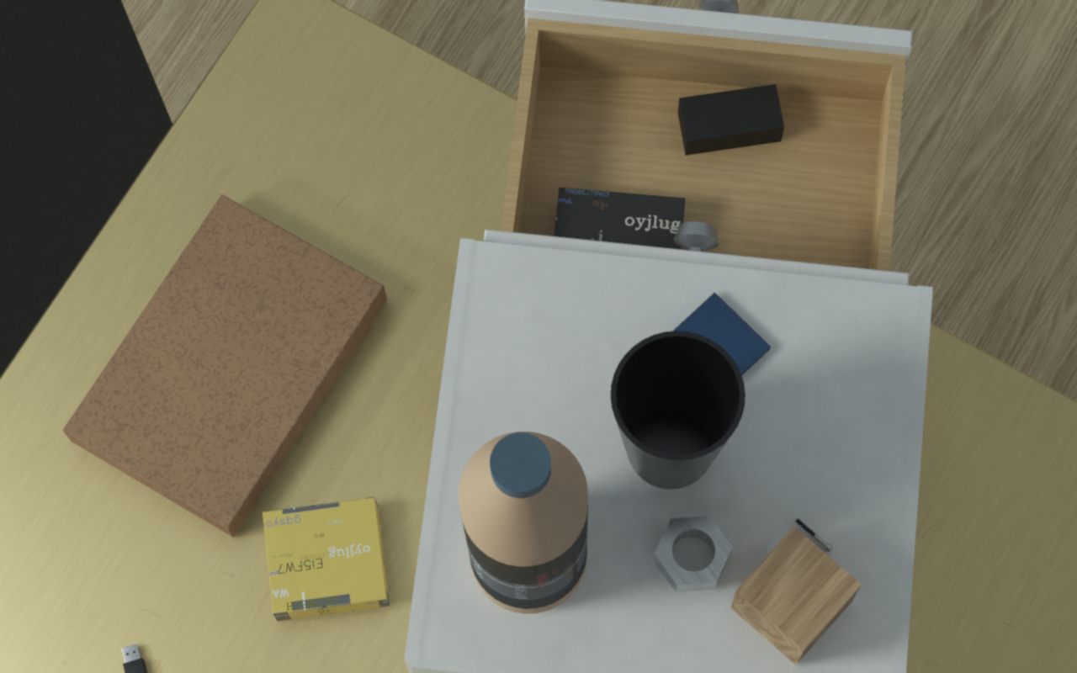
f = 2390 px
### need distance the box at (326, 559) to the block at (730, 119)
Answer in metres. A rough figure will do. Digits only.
0.5

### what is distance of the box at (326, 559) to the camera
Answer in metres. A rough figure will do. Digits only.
1.8

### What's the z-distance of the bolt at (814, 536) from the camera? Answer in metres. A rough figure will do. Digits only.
1.4

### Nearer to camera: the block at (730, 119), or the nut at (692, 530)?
nut

